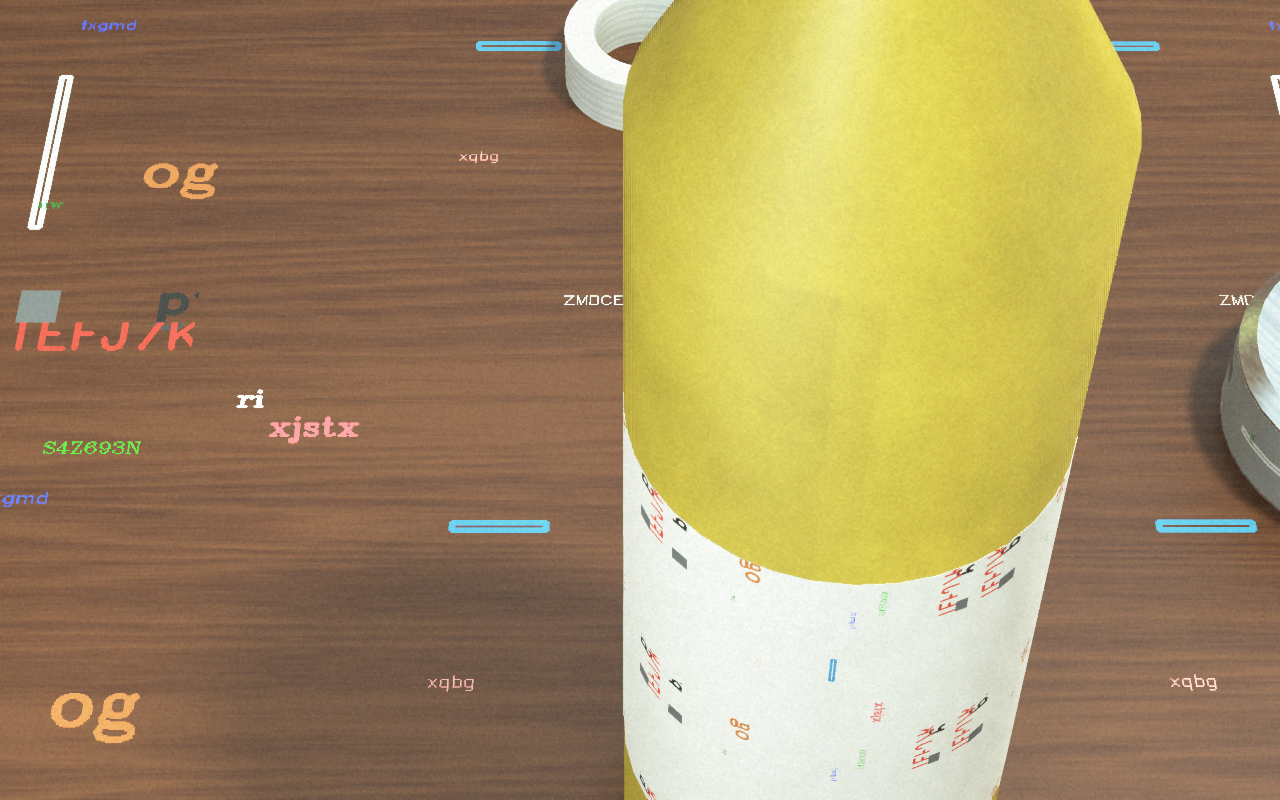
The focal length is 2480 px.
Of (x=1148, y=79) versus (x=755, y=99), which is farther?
(x=1148, y=79)

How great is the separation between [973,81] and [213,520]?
1.080ft

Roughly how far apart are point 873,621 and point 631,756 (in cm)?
11.4

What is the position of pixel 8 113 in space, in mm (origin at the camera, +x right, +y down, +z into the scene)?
(-192, -87, 754)

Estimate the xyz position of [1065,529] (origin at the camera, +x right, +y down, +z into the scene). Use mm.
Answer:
(112, 34, 655)

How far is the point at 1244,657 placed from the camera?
2.065 ft

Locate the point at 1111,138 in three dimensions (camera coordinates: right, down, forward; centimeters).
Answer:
(7.7, -4.3, 40.5)

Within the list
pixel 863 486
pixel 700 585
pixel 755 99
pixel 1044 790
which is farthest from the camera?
pixel 1044 790

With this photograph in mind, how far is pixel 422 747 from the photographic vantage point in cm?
61.1

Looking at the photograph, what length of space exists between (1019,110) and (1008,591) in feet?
0.40

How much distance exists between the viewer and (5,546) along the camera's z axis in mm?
650

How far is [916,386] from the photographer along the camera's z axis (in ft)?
1.35

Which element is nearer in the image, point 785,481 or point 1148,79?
point 785,481

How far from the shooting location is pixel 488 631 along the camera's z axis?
24.94 inches

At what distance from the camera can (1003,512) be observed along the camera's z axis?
45.0 centimetres

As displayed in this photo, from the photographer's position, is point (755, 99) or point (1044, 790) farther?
point (1044, 790)

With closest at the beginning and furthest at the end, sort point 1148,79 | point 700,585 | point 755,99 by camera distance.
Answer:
1. point 755,99
2. point 700,585
3. point 1148,79

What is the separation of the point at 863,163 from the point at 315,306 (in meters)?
0.34

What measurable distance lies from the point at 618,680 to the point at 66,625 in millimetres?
142

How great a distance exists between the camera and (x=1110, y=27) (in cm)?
78.1

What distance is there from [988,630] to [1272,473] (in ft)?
0.64

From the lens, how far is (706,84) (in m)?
0.40

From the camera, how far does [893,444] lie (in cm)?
42.2
